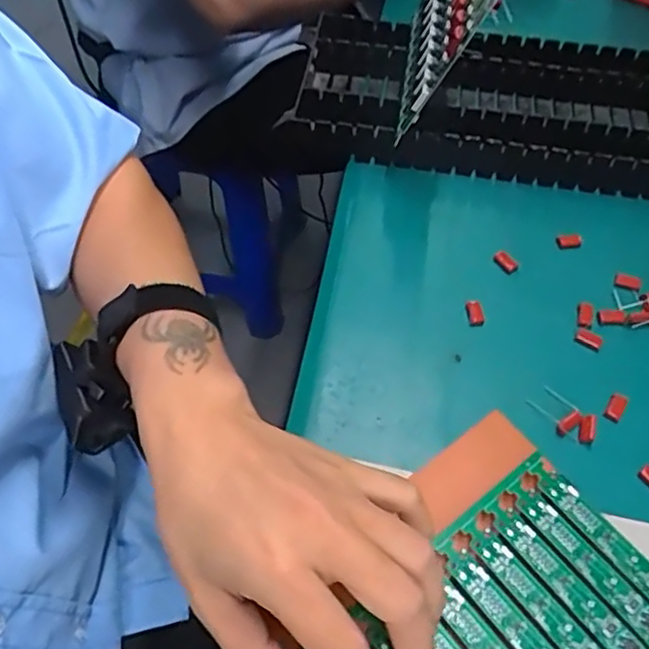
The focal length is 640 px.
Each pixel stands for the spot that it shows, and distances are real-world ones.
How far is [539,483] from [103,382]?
243mm

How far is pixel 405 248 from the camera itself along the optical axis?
1.516ft

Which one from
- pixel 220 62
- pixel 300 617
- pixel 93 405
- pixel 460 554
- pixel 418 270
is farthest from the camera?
pixel 220 62

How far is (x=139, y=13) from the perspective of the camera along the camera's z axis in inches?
26.99

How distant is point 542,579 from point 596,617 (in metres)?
0.028

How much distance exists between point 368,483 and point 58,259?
0.225m

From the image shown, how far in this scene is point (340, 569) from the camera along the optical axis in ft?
0.864

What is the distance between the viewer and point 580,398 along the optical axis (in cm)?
38.0

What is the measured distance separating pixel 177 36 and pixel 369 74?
0.267 meters

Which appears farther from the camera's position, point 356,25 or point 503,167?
point 356,25

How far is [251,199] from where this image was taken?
109.1cm

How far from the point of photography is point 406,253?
0.459 m

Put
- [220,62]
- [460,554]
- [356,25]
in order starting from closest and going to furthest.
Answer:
[460,554]
[356,25]
[220,62]

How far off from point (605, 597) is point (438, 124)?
321mm

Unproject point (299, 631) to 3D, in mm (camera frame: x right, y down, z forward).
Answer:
(-10, 122, 258)

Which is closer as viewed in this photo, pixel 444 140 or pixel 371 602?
pixel 371 602

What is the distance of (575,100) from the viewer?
20.14 inches

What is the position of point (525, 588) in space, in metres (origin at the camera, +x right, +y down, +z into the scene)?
(0.097, 0.127, 0.311)

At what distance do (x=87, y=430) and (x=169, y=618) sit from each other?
0.664 feet

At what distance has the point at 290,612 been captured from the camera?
25.6 cm

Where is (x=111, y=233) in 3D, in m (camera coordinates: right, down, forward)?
(-0.130, -0.055, 0.394)

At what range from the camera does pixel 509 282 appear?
1.398 ft

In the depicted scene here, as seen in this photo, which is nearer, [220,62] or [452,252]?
[452,252]
